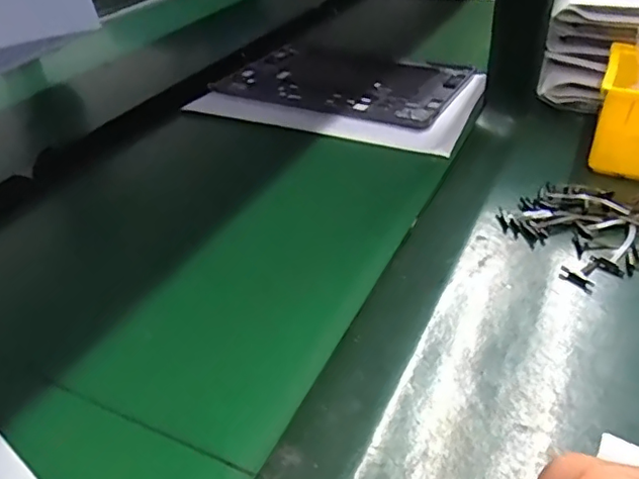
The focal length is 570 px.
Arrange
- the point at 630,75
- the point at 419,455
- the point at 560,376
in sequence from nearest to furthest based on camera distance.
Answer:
the point at 419,455 < the point at 560,376 < the point at 630,75

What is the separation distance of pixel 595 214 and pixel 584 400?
0.547 feet

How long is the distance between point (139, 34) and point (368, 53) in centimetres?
71.1

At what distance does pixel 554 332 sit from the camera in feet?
1.05

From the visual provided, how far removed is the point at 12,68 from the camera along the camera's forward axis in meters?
0.79

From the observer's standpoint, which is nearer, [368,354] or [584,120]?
[368,354]

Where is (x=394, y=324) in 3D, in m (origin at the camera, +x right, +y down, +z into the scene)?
(0.043, 0.049, 0.324)

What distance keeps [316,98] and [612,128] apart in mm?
298

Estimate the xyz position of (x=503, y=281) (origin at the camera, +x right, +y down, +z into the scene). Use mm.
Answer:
(114, 26, 354)

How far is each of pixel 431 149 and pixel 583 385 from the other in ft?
0.87

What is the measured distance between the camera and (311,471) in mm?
253

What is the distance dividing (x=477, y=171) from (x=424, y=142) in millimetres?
72

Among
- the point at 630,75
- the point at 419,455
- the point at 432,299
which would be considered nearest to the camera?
the point at 419,455

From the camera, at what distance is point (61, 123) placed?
861 millimetres

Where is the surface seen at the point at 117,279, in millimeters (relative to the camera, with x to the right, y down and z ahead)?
(-256, 51, 721)

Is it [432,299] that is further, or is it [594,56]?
[594,56]

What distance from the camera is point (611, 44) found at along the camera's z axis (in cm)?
49.6

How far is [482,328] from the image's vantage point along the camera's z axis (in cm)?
32.3

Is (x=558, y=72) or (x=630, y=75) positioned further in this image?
(x=558, y=72)

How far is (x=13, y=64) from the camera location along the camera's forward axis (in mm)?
788

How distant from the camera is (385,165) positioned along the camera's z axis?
0.51 metres

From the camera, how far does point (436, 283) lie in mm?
347

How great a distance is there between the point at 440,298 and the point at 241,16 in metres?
1.11
